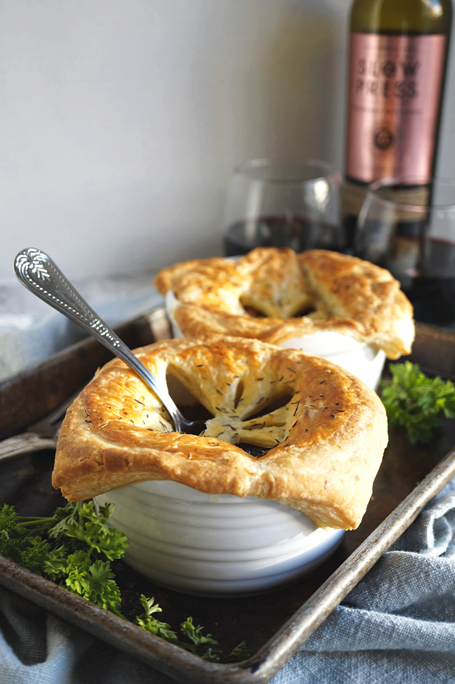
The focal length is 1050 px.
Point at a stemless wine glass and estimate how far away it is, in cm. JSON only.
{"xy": [282, 207], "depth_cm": 76.2}
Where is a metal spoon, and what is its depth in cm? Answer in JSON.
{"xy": [87, 319], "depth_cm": 53.0}
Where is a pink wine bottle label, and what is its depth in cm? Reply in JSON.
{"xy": [392, 107], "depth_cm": 76.4}
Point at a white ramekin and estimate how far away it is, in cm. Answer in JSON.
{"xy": [215, 538], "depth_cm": 45.8}
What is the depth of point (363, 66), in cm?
76.7
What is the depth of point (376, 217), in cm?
72.9
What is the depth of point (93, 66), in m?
0.733
